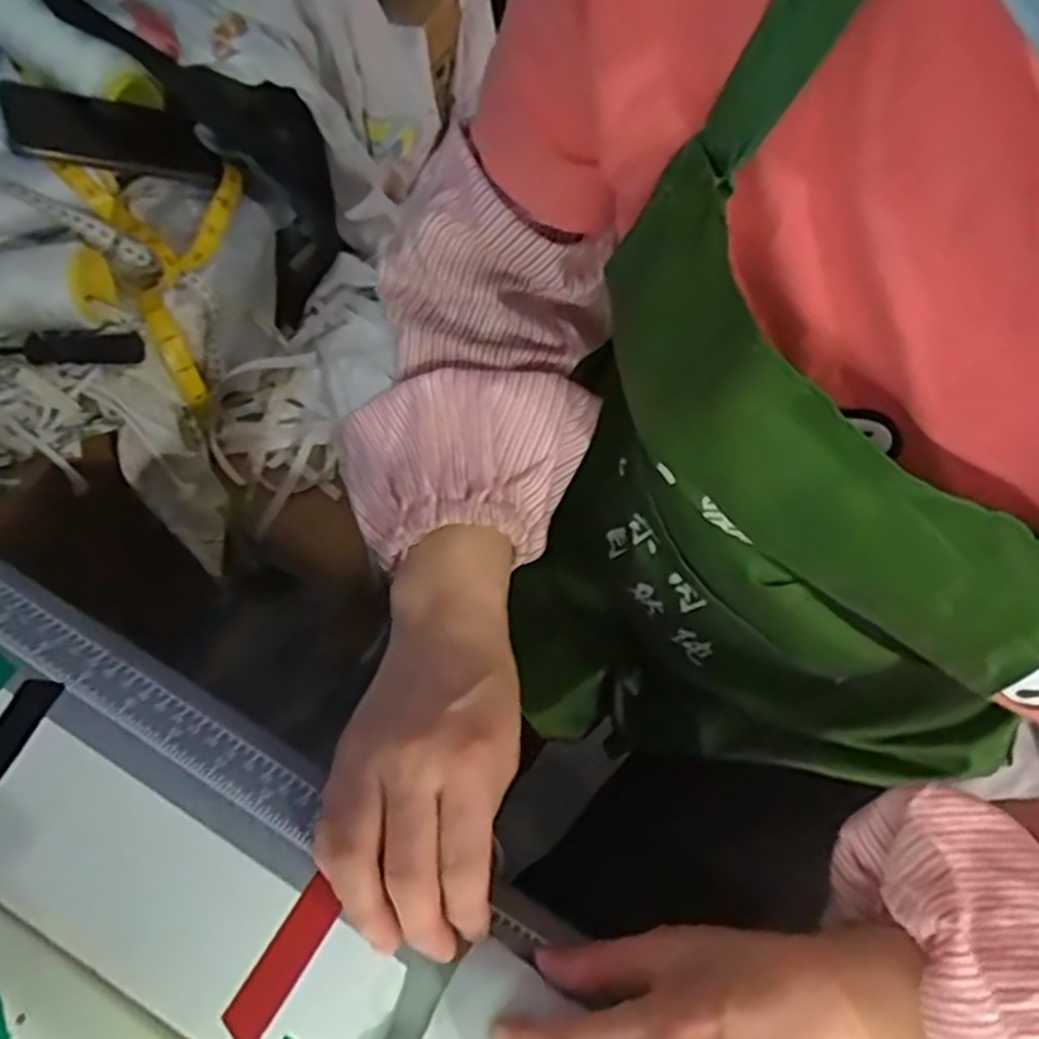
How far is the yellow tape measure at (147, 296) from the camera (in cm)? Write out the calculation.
Opposite edges: (50, 163), (200, 408)
Real span ≈ 22.6 cm
Span in the image = √((200 − 50)² + (408 − 163)²) = 287 px
Focal length ≈ 780 px
Depth = focal length × real span ÷ span in the image = 780 × 22.6 ÷ 287 = 61.4 cm
